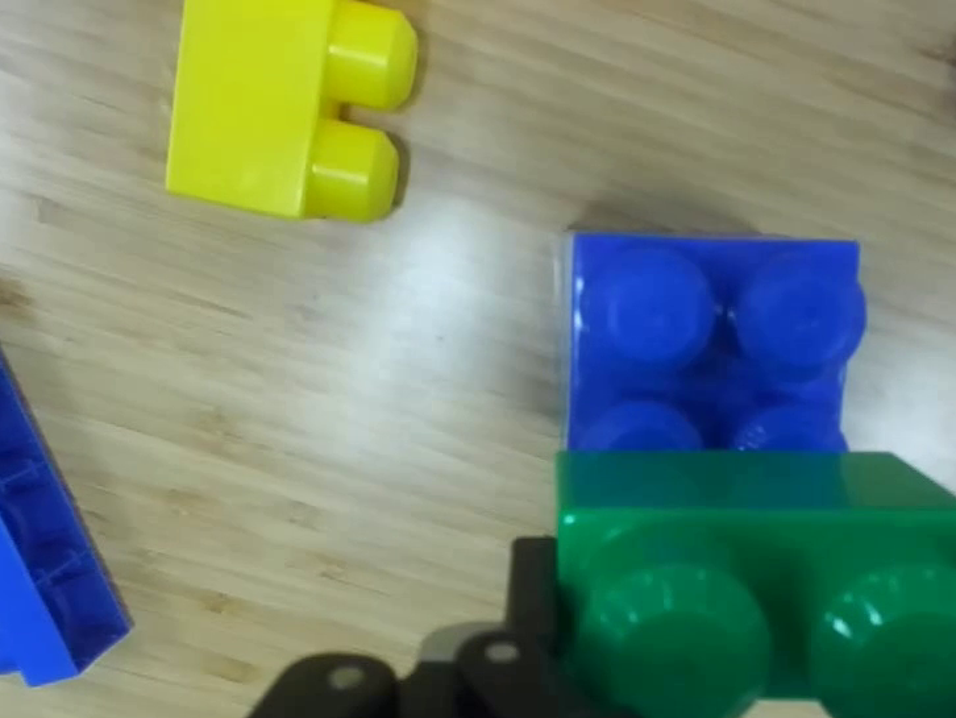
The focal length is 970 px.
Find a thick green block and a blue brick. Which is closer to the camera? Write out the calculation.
Thick green block: at (769, 571), depth: about 14.1 cm
Blue brick: at (717, 318), depth: about 20.4 cm
Depths: 14.1 < 20.4
Closer to the camera: thick green block
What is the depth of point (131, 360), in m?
0.309
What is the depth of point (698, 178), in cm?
29.8
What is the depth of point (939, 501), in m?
0.145
